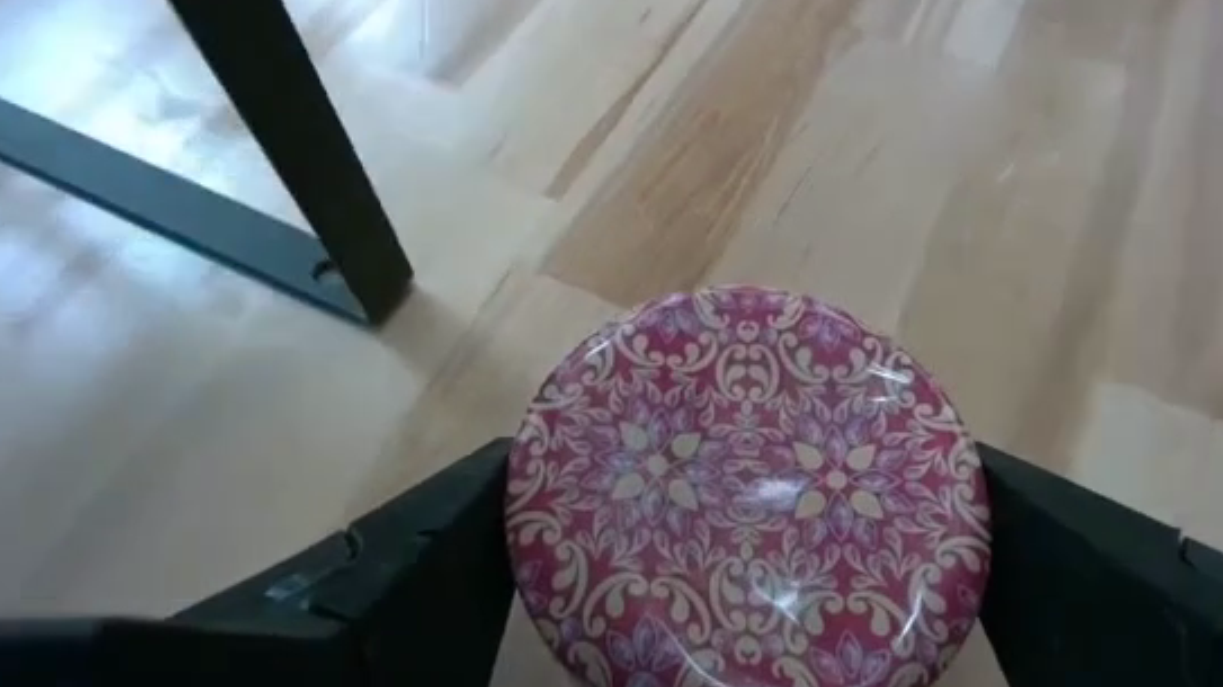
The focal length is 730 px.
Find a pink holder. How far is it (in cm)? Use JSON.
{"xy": [746, 505], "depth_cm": 9.3}
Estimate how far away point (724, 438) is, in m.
0.098
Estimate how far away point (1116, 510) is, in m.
0.081
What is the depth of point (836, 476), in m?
0.095
